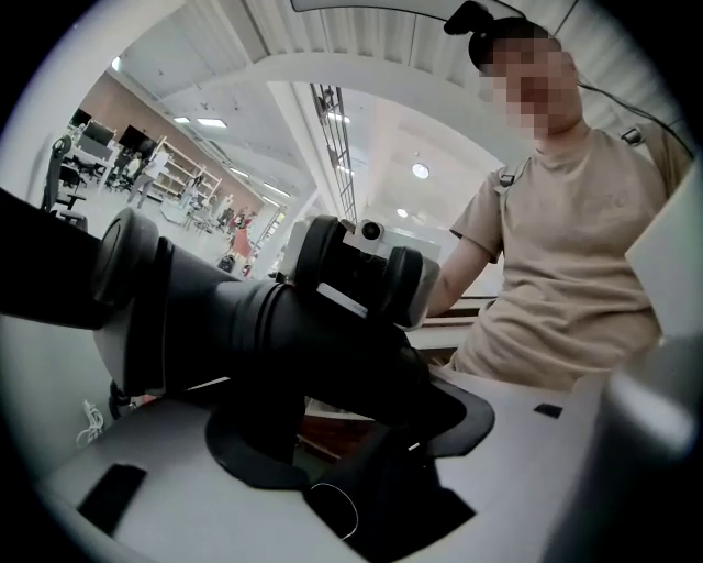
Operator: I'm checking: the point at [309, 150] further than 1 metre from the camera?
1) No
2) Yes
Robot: 2
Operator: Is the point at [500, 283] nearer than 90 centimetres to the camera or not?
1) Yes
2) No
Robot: 2
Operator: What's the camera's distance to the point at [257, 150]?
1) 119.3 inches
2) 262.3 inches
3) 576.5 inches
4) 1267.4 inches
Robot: 1
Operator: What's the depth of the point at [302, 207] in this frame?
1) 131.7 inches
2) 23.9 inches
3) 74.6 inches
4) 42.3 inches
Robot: 1
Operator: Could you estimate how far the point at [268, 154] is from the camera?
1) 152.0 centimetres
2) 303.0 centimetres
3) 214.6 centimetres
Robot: 2
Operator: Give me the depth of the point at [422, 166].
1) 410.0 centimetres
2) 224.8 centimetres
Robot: 1
